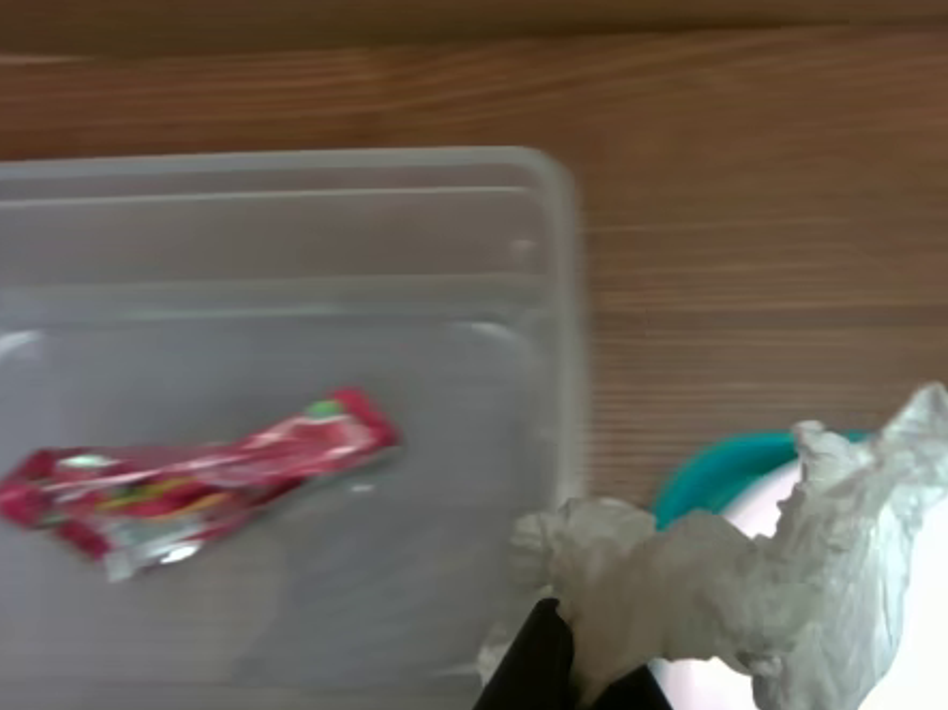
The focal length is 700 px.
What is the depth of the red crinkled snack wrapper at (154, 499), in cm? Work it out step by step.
Physical size: about 13.8 cm
Edges: (25, 525), (378, 456)
Size in the image = sqrt((378 - 25)^2 + (525 - 456)^2) = 360 px
Depth = focal length * physical size / size in the image = 700 * 13.8 / 360 = 26.8 cm
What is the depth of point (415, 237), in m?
0.272
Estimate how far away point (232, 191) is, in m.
0.245
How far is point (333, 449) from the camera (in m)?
0.283
